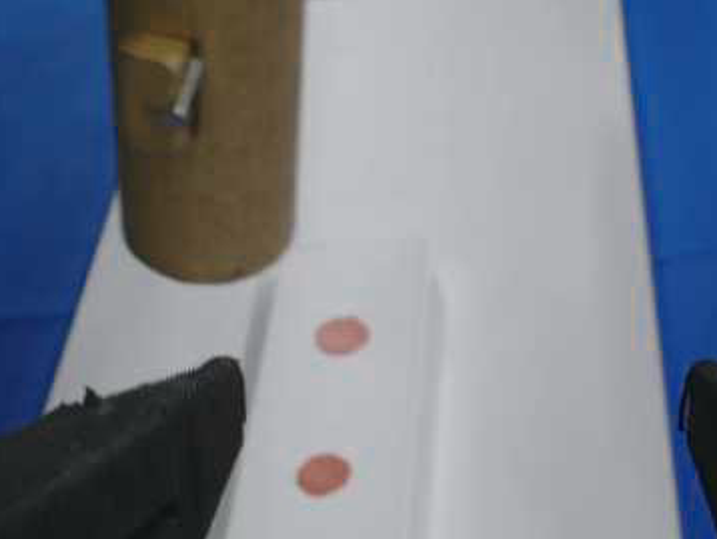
[request] Given the spot at column 127, row 405 and the spot at column 415, row 399, return the one farther from the camera. Tell me briefly.
[reply] The spot at column 415, row 399 is the more distant one.
[request] The spot at column 665, row 137 closer than the spot at column 337, row 5? True or false?
[reply] True
[request] Along the viewing direction, how far away is the spot at column 43, row 123? I need it in cm. Roughly is fine. Tell me briefly.
[reply] 60 centimeters from the camera.
[request] I need to know which is nearer the camera, the spot at column 549, row 407 or the spot at column 471, row 113. Tell me briefly.
[reply] The spot at column 549, row 407 is in front.
[request] If I drew a straight line from the spot at column 549, row 407 to the spot at column 127, row 405, how long would it be? I need it in cm. Roughly is fine. Tell me briefly.
[reply] About 30 centimeters apart.
[request] Please give distance of the spot at column 471, row 113 from the spot at column 43, row 123. I need it in cm. Roughly is fine. Tell me briefly.
[reply] Around 20 centimeters, point to point.
